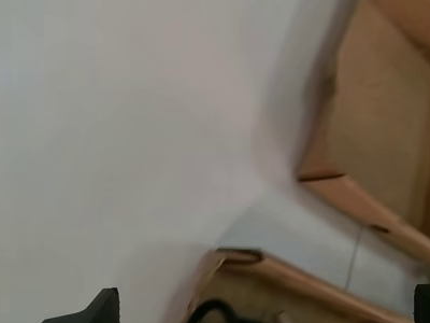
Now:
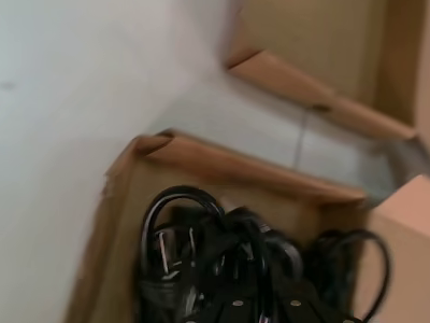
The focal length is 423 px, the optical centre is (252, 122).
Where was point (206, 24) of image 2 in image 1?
[284, 134]
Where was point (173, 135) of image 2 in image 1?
[262, 256]
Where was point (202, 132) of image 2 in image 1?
[269, 242]
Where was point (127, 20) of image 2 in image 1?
[217, 125]
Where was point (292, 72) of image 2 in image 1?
[366, 198]
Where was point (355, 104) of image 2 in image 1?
[416, 233]
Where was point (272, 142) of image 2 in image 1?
[329, 256]
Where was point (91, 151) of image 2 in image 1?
[169, 253]
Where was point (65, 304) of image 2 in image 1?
out of view
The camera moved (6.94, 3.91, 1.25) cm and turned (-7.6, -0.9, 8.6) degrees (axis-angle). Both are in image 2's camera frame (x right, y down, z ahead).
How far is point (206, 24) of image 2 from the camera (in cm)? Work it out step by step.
In image 1: (284, 134)
Lens distortion: small
With the camera's turn undone = (284, 134) rotated by (7.6, 0.9, -8.6) degrees = (288, 72)
Disparity in x = 288 - 206 = 82 px
Pixels from centre = 288 - 252 = 36 px
Depth = (focal length * move right - pixels from centre * move ahead) / disparity = (423 * 6.94 - 36 * 1.25) / 82 = (2935.62 - 45) / 82 = 2890.62 / 82 = 35.3 cm
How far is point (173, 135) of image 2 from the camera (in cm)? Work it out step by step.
In image 1: (262, 256)
Lens distortion: small
With the camera's turn undone = (262, 256) rotated by (7.6, 0.9, -8.6) degrees = (283, 193)
Disparity in x = 283 - 173 = 110 px
Pixels from centre = 283 - 252 = 31 px
Depth = (focal length * move right - pixels from centre * move ahead) / disparity = (423 * 6.94 - 31 * 1.25) / 110 = (2935.62 - 38.75) / 110 = 2896.87 / 110 = 26.3 cm
